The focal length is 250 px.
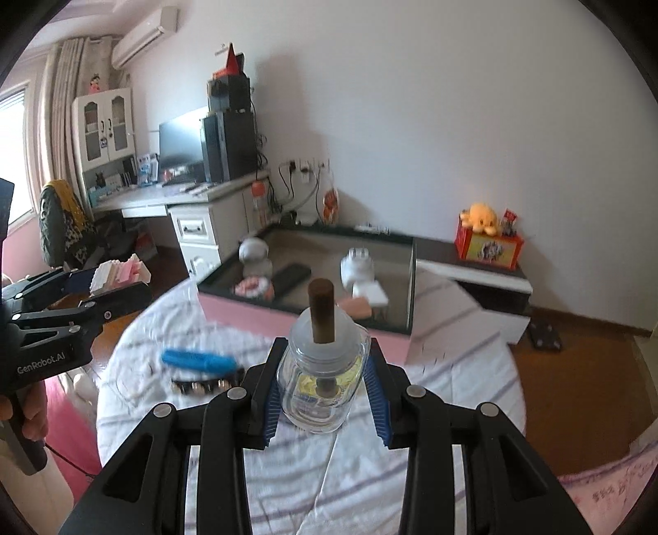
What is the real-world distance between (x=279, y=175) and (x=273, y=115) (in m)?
0.37

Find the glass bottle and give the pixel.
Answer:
(323, 383)

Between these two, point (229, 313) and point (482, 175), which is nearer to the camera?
point (229, 313)

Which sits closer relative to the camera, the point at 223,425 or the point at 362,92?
the point at 223,425

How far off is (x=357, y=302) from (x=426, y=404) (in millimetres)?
229

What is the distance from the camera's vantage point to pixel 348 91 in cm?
102.6

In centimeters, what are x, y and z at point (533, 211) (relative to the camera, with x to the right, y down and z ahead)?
(115.1, -38.8, 99.9)

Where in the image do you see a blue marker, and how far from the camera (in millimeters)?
(198,360), 263 millimeters

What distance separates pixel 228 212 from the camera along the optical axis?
3.728 feet

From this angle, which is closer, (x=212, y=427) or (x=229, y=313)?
(x=212, y=427)

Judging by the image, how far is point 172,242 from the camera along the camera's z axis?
206.2 cm

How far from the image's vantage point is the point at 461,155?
1021mm

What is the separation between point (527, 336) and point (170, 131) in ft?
8.60

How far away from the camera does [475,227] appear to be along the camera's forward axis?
99.8 cm

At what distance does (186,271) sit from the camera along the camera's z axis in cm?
183.7

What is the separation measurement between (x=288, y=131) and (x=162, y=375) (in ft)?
4.50

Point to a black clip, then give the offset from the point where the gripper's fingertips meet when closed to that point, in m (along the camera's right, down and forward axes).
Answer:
(202, 386), offset (-0.134, 0.077, 0.109)

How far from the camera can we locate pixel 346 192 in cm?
133.1

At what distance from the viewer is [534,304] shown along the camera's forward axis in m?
1.25

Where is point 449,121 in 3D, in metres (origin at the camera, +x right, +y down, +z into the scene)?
(0.617, -0.789, 0.950)
